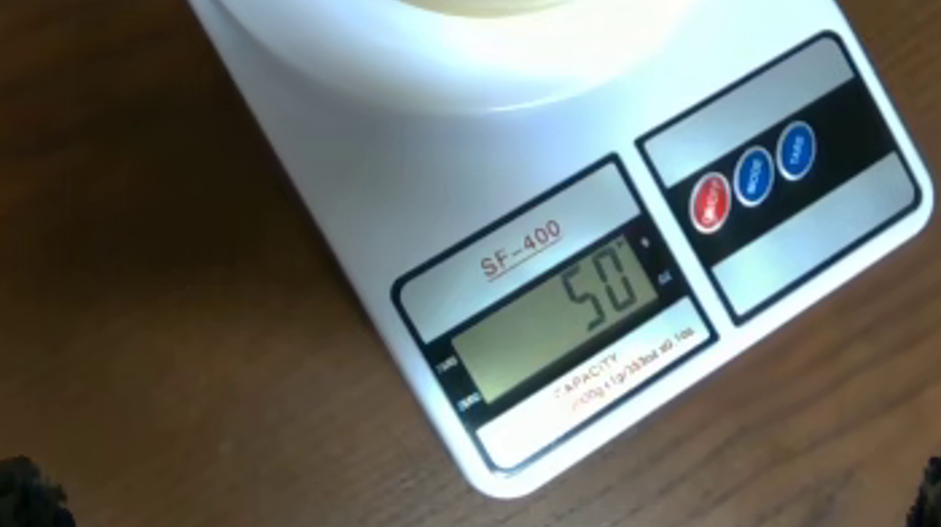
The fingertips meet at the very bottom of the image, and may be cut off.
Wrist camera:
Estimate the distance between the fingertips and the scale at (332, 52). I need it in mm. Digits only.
141
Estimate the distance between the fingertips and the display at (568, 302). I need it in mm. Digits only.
126
